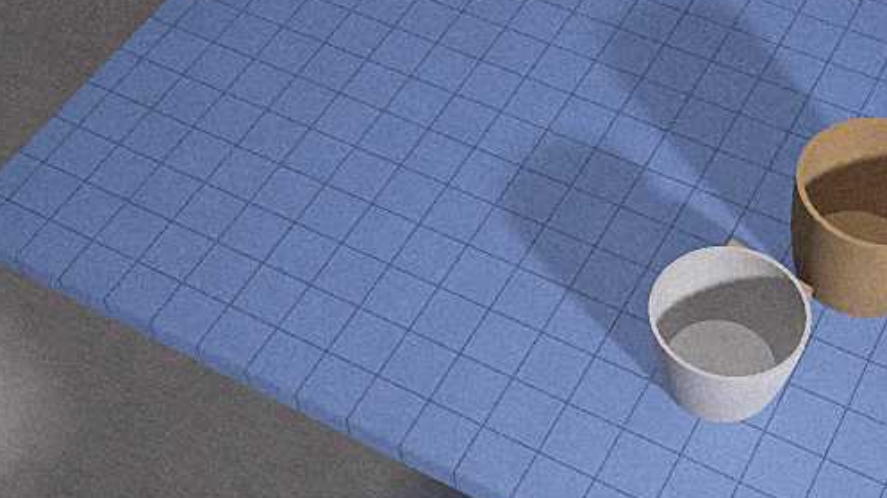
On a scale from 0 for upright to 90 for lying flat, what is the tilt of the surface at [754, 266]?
about 5 deg
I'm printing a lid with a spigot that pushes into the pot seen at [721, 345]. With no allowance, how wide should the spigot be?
about 11 cm
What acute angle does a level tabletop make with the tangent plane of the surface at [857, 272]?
about 85 deg
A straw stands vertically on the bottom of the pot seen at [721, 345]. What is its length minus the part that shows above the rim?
about 8 cm
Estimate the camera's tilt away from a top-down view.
about 36 deg
